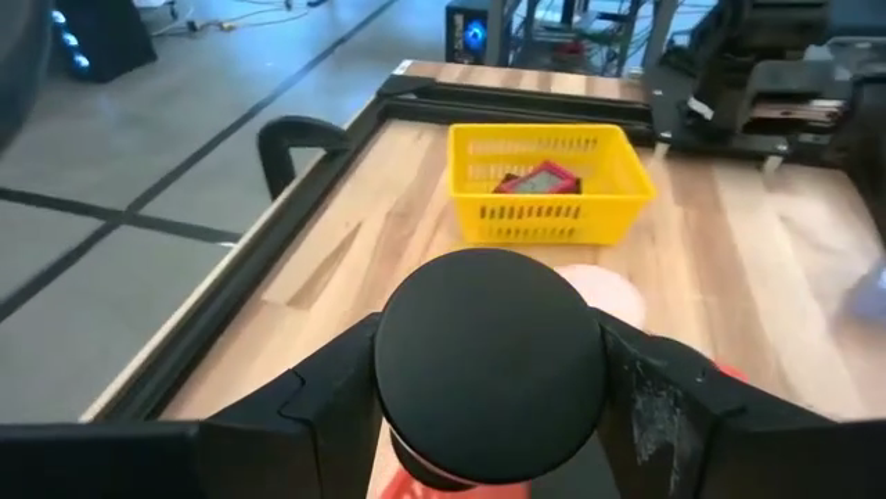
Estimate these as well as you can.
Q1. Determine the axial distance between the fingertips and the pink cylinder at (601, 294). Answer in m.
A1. The pink cylinder at (601, 294): 0.080 meters.

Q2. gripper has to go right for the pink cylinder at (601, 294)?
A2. Yes.

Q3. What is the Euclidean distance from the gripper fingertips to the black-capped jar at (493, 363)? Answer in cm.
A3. 2.4 centimeters.

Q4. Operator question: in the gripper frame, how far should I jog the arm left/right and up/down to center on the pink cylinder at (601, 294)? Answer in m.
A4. The gripper should go 0.057 meters to the right and 0.027 meters down.

